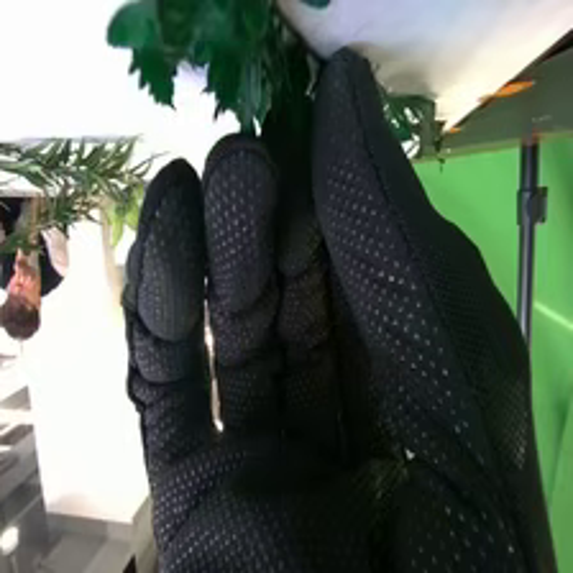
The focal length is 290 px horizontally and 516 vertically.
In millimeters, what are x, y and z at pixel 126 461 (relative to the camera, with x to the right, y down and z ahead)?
(-1595, 977, 2812)

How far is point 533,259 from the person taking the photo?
0.45 meters

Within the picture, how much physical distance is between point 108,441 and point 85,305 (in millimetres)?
774

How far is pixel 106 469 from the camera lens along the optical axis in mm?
2834

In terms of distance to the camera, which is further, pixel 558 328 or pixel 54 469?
pixel 54 469

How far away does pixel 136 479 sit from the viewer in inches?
110.93

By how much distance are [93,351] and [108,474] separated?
707mm

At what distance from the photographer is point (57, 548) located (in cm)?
294.0

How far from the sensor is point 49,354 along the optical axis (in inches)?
110.18

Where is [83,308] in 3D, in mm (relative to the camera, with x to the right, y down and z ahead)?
(-1950, 126, 2710)

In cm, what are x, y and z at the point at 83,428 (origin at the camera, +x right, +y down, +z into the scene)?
(-203.6, 80.0, 282.7)

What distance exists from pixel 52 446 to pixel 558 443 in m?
3.94

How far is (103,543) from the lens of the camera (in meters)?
2.89

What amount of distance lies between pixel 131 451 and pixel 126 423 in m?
0.17

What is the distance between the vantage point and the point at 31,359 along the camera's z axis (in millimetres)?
2829

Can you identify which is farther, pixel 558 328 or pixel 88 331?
pixel 88 331

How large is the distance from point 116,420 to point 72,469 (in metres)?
0.59

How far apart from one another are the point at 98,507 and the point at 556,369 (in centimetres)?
361.3

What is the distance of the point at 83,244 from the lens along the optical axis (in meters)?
2.65

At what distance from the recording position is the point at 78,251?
265.7 centimetres
